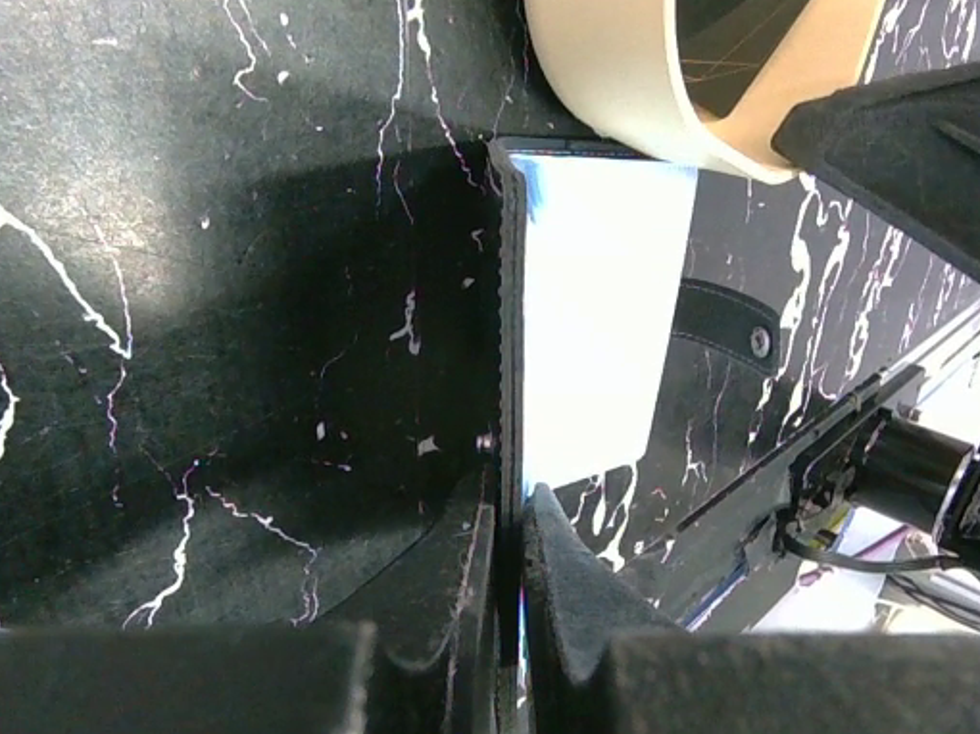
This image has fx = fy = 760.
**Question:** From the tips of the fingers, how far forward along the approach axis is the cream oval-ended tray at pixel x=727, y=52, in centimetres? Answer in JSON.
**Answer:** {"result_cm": 12.3}

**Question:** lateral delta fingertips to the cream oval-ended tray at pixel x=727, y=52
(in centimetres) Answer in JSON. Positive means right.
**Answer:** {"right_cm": 5.8}

